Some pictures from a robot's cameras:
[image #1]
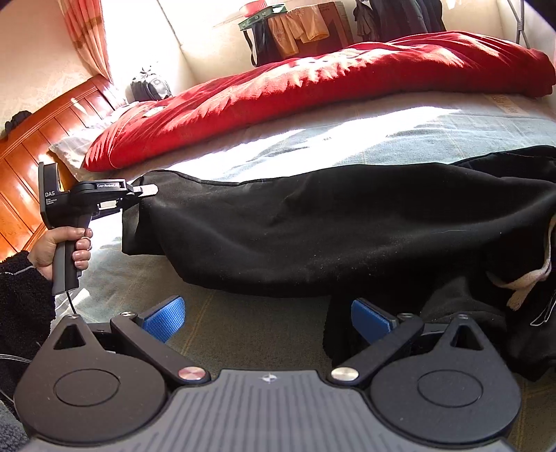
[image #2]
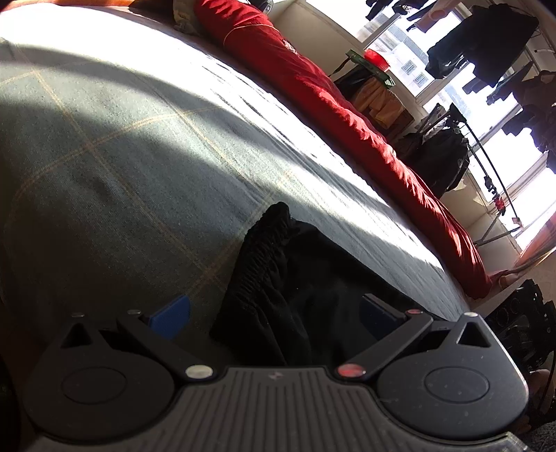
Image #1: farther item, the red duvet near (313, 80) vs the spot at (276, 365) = the red duvet near (313, 80)
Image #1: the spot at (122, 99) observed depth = 51.8 inches
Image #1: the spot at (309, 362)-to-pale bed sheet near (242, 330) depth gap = 1.6 inches
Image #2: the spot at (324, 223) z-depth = 14.3 inches
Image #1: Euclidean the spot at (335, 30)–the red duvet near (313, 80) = 48.1 inches
